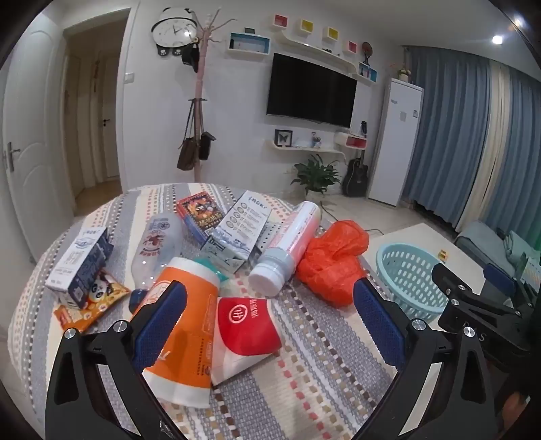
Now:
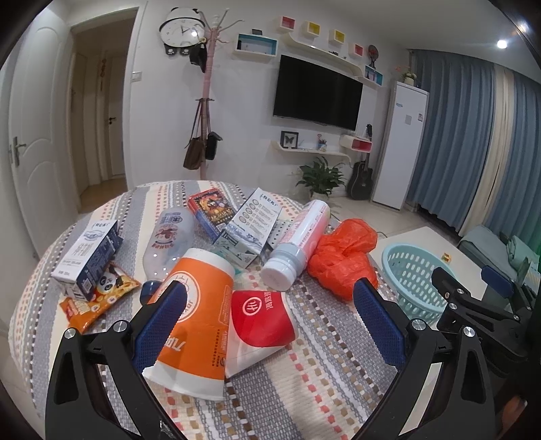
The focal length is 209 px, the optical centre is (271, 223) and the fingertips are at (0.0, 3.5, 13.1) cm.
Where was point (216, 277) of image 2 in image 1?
[199, 286]
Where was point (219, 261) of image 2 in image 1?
[201, 270]
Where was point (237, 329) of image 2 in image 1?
[223, 337]
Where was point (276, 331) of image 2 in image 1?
[261, 339]
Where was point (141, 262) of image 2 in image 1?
[130, 270]
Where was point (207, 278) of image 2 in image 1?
[190, 288]
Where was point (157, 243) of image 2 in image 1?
[144, 250]
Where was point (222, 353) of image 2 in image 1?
[207, 362]
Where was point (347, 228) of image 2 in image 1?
[337, 230]
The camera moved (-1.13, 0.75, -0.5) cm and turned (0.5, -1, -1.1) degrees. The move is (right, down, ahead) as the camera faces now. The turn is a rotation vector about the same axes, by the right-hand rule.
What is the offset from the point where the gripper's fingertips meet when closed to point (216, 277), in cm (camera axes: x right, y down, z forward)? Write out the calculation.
Same point in image 1: (199, 286)
Lens distortion: too large to triangulate
Estimated depth ≈ 16.2 cm
Right of the camera ≈ -4.5 cm
Down from the camera ≈ 4.4 cm
From the fingertips = (right, down, depth) - fingertips = (-4.5, 4.4, 16.2) - (0.0, 3.5, 13.1) = (-4.5, 0.9, 3.1) cm
If I closed now, would that point be between the fingertips? no
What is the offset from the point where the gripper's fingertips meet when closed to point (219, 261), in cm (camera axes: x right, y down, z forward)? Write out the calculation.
Same point in image 1: (201, 270)
Lens distortion: too large to triangulate
Estimated depth ≈ 17.2 cm
Right of the camera = (x - centre x) · depth / focal length = (219 - 271) · 17.2 / 209 = -4.3 cm
Down from the camera = (y - centre y) · depth / focal length = (261 - 223) · 17.2 / 209 = 3.1 cm
From the fingertips = (right, down, depth) - fingertips = (-4.3, 3.1, 17.2) - (0.0, 3.5, 13.1) = (-4.3, -0.4, 4.1) cm
If I closed now, would that point be between the fingertips? no
